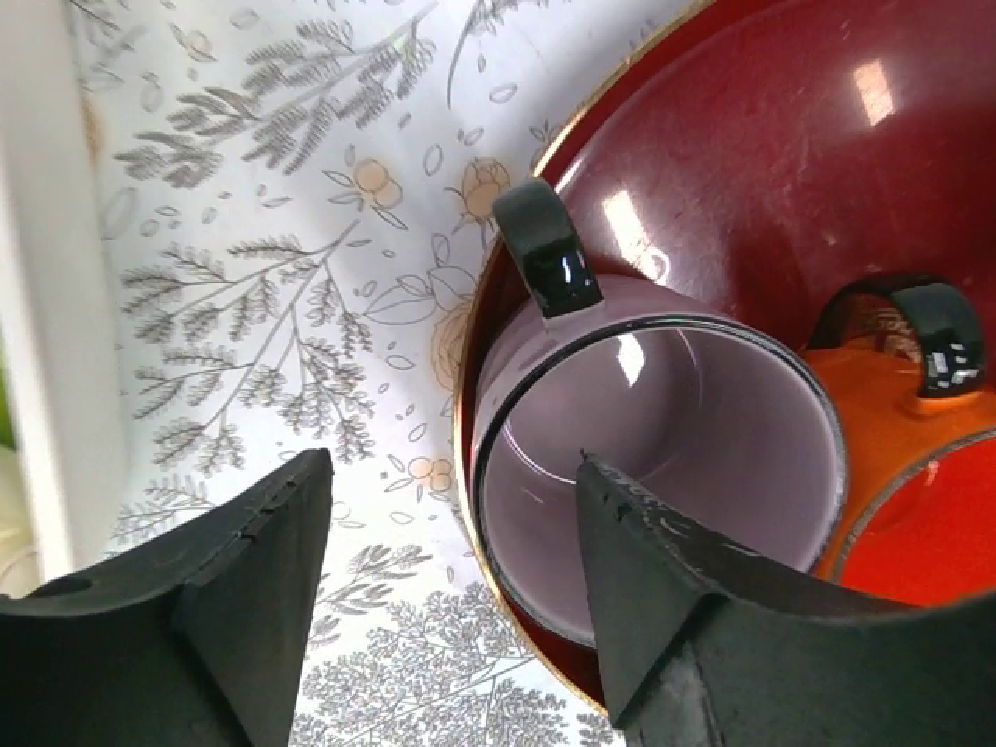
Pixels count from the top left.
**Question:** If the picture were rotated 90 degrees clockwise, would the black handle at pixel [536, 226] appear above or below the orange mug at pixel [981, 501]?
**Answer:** above

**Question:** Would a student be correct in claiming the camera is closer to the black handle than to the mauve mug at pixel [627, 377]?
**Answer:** yes

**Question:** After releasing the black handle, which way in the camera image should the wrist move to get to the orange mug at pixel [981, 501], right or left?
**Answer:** right

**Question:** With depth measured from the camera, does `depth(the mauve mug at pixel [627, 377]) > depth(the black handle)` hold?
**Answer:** yes

